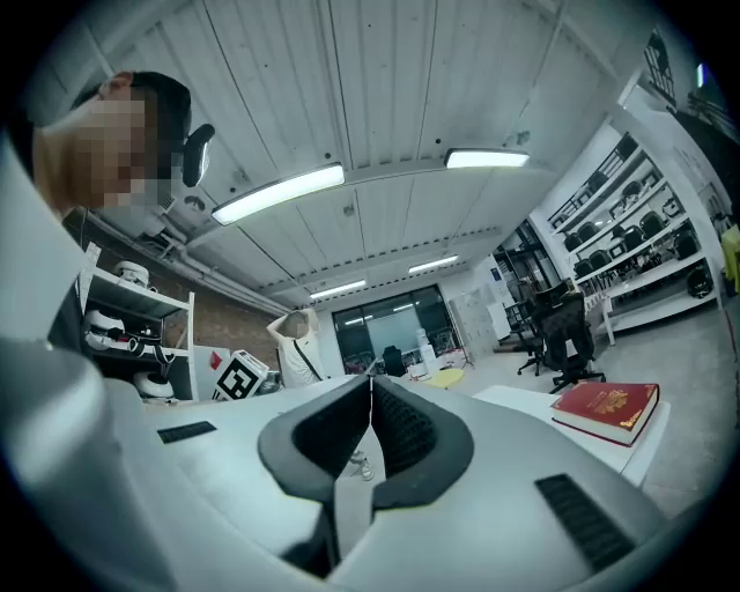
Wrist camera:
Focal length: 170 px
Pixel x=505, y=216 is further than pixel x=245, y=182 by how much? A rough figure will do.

Pixel x=505, y=216 is farther by 1.9 m.

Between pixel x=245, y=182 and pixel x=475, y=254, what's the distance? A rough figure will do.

Best guess: 5.4 m.

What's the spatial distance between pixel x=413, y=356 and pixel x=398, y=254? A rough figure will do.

roughly 2.8 m

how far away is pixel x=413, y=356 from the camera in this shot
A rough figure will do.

It's about 4.6 m away.

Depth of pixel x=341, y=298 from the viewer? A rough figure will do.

Around 4.8 m.

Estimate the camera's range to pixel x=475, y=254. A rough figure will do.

Approximately 4.6 m.

